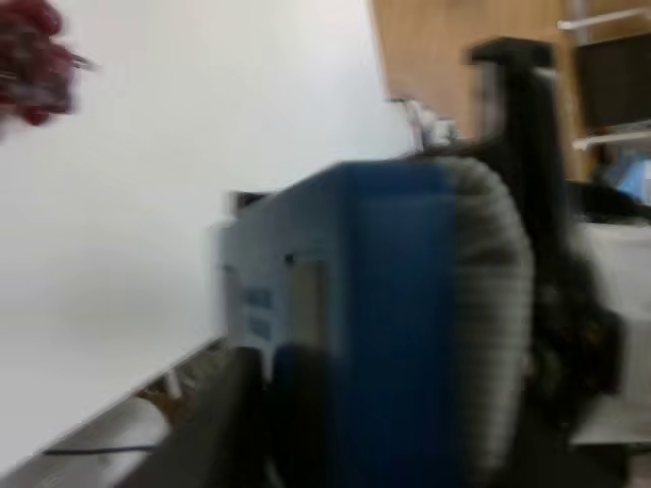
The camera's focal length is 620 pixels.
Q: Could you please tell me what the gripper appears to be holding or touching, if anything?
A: A blue and white box-like object
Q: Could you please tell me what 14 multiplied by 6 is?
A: 14 multiplied by 6 is 84.
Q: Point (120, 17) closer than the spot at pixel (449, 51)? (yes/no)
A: Yes.
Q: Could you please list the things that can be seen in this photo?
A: In view are a blue and whitish object, a white surface, a dark red bunch of round shapes, some black parts and a brown area in the background.
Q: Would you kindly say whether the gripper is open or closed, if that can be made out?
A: The photo is too blurry to tell for certain whether the gripper is open or closed.
